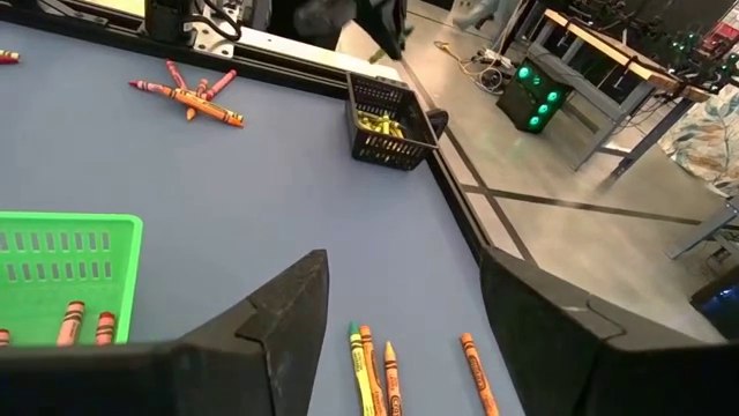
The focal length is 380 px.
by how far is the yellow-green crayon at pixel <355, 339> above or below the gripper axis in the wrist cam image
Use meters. down by 0.14
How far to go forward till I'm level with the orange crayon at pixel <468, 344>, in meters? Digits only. 0.16
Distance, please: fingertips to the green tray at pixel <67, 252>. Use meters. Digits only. 0.24
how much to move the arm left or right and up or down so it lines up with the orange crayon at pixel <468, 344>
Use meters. right by 0.08; down by 0.17
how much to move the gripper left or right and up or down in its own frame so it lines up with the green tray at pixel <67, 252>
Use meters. left by 0.20; down by 0.05
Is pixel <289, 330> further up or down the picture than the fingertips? down
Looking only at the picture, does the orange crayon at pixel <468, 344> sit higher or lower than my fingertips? lower
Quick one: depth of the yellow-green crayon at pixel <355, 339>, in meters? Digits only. 0.29
